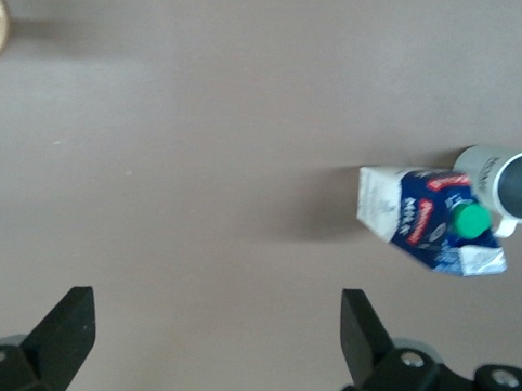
In a depth visualization where nearer surfaces are drawn brighter, which would appear darker, the round green cap located at (470, 216) or the cup located at (518, 183)? The cup
Moving at the same steady speed straight from the camera, which could the gripper reach last, the round green cap located at (470, 216) or the cup located at (518, 183)? The cup
Which way should the cup located at (518, 183) slide to get farther from the centre of the photo, right or left? Right
